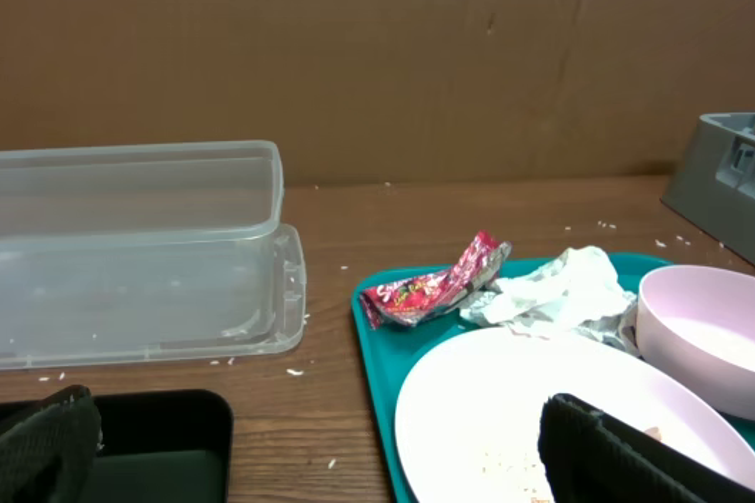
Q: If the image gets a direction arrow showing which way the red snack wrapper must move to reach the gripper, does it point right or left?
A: Left.
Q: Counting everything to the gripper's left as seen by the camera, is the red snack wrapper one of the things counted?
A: No.
